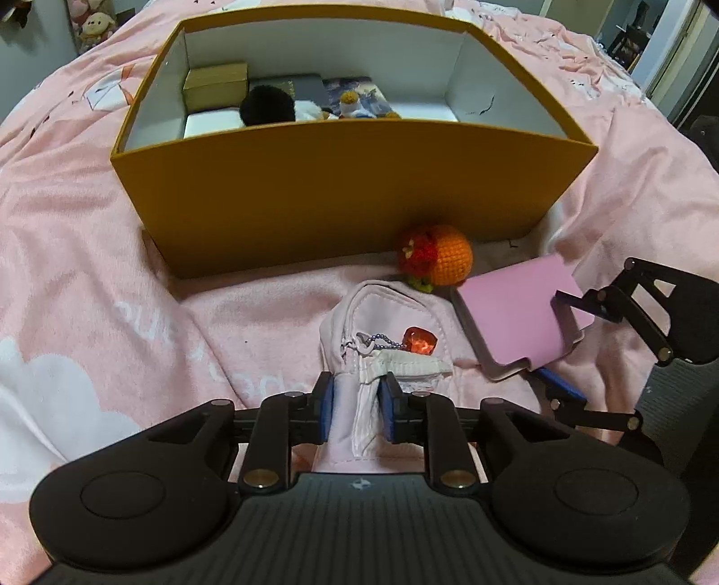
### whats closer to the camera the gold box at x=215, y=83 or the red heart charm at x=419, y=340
The red heart charm.

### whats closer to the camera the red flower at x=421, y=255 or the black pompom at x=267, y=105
The black pompom.

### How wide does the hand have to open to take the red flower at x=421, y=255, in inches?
Approx. 1.0 inches.

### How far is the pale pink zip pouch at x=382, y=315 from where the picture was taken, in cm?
Approx. 17.9 centimetres.

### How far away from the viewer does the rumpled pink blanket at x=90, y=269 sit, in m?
Approx. 0.146 metres.

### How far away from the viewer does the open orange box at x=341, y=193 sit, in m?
Approx. 0.176 metres.

